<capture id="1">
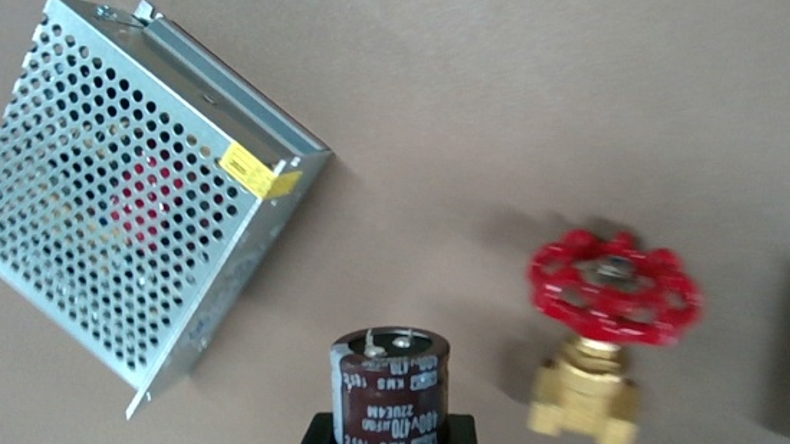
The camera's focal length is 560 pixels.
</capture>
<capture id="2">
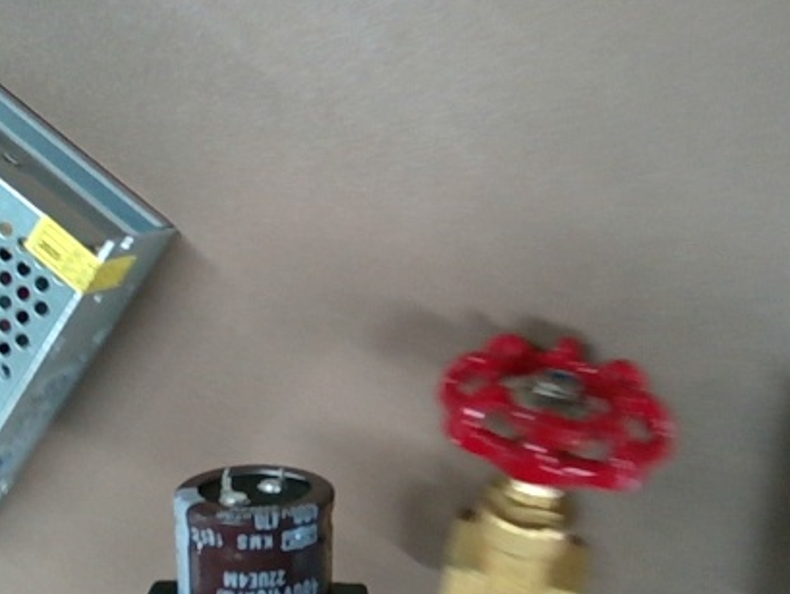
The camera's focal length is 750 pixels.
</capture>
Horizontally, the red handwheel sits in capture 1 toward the right.
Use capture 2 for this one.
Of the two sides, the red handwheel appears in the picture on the right.
